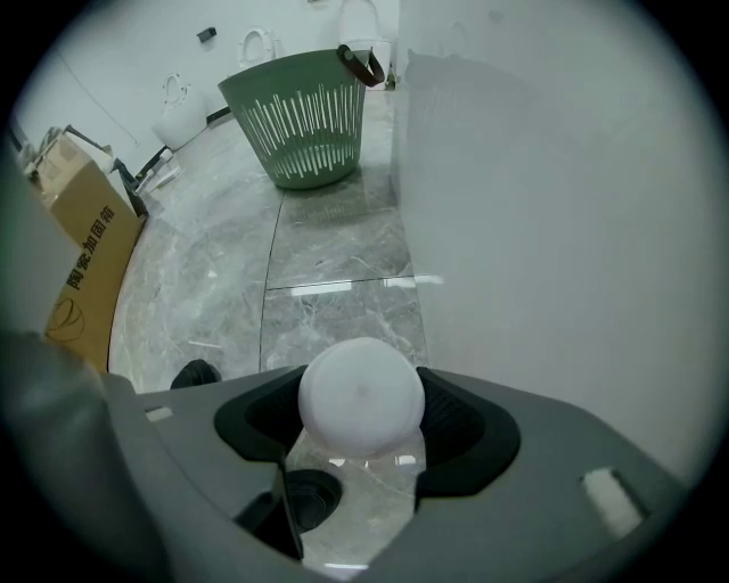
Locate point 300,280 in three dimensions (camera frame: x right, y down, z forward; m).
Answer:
(-0.112, -0.008, 0.314)

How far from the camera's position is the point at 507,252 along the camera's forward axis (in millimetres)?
87

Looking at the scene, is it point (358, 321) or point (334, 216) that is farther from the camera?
point (334, 216)

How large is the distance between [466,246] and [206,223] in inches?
25.37

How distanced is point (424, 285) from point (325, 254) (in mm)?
193

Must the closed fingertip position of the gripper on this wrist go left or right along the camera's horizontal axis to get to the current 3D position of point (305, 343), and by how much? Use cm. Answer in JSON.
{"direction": "left", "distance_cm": 8.3}

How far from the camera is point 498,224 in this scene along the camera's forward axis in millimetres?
92

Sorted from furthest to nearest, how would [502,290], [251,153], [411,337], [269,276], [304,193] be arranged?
1. [251,153]
2. [304,193]
3. [269,276]
4. [411,337]
5. [502,290]

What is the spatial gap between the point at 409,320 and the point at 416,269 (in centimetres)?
8.7

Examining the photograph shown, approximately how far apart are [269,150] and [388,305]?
40.8 centimetres

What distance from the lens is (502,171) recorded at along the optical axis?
7.8 cm

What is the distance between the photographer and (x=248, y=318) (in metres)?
0.293

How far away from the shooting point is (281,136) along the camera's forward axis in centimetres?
26.0

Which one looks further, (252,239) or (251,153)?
(251,153)

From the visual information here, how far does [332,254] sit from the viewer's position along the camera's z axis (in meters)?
0.330

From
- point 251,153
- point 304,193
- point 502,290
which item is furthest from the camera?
point 251,153

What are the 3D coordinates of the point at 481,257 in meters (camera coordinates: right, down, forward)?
(0.092, -0.020, 0.115)

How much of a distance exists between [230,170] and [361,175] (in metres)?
0.568

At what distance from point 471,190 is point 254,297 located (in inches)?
14.41

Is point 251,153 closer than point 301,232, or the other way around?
point 301,232

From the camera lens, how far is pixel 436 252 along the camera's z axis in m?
0.197

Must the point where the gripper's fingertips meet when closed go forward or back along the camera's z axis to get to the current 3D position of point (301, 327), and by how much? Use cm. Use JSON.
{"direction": "forward", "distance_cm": 17.5}

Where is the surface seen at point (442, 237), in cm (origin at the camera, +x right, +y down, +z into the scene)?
(9.1, -5.3, 17.8)

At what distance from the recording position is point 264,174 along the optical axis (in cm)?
46.9

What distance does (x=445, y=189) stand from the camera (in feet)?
0.504

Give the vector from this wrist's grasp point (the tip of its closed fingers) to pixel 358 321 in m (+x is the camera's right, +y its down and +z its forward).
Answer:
(0.004, 0.007, 0.173)

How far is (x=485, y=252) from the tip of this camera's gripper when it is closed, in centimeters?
12.4
